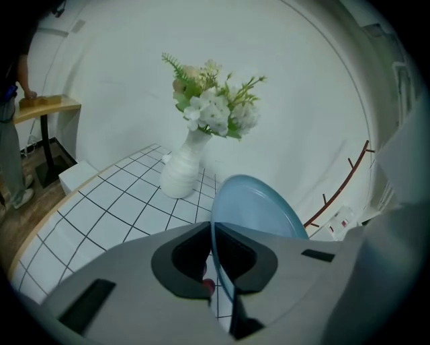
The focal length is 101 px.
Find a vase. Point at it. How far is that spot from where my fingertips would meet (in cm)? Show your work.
Where the fingertips would meet: at (219, 218), depth ≈ 11.0 cm
Vase: at (183, 172), depth ≈ 23.8 cm
Ahead = object depth - fingertip depth = 23.8 - 11.0 = 12.8 cm
Right of the fingertips ≈ -7.9 cm
Down from the fingertips ≈ -5.3 cm
Straight-line distance = sqrt(ahead^2 + right^2 + down^2) = sqrt(12.8^2 + (-7.9)^2 + (-5.3)^2) = 15.9 cm
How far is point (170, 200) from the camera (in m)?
0.267
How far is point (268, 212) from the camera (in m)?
0.181
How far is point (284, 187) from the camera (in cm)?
64.3
